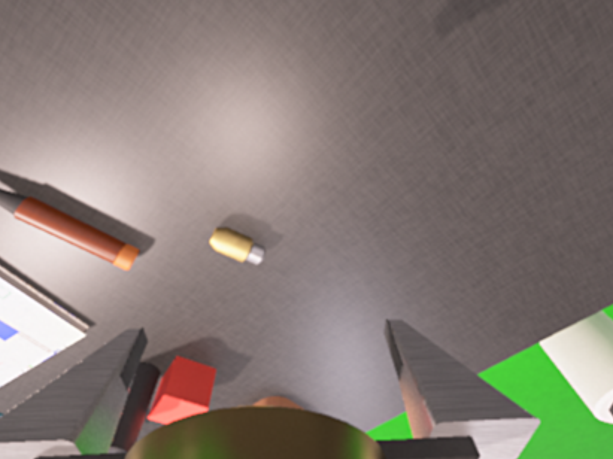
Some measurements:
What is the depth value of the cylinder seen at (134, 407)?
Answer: 31.2 cm
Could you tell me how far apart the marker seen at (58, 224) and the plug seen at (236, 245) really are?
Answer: 12.7 cm
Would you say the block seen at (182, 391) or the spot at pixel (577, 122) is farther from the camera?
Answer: the block seen at (182, 391)
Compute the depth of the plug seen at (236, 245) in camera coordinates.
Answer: 25.8 cm
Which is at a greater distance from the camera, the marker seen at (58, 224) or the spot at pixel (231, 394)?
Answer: the spot at pixel (231, 394)
